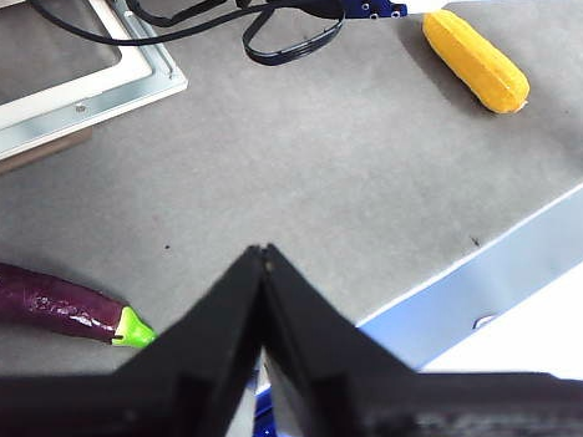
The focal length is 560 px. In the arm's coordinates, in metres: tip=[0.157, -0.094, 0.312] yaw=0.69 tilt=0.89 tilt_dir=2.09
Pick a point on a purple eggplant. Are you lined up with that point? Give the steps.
Purple eggplant: pixel (3, 294)
Where the gripper would land if it went straight down: (171, 413)
Gap right in the image ≈ -0.116 m
Gap up in the image ≈ 0.066 m
Image right, in the arm's axes = (cos(yaw), sin(yaw)) = (cos(0.69), sin(0.69)) = (0.771, 0.637)
Image up, in the arm's axes = (-sin(yaw), cos(yaw)) = (-0.637, 0.771)
Move = gap right × image right + gap up × image up = -0.116 × (0.771, 0.637) + 0.066 × (-0.637, 0.771) = (-0.131, -0.023) m
Goal = tip + move = (0.157, -0.094) + (-0.131, -0.023) = (0.026, -0.117) m
Distance to move = √((-0.131)² + (-0.023)²) = 0.133 m
Lined up (within 0.02 m)? 0.133 ≥ 0.02, so no
